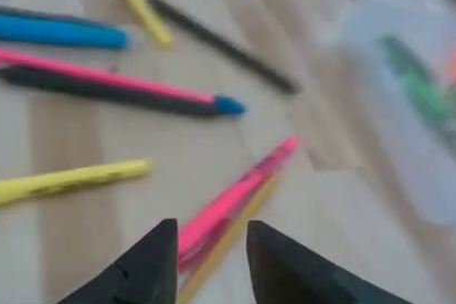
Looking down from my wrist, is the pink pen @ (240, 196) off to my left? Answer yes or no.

no

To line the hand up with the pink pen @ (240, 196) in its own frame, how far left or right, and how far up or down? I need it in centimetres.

Go 2.5 cm to the right and 3.3 cm down.

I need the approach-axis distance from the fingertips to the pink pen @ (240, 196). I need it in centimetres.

Something like 9.9 cm.

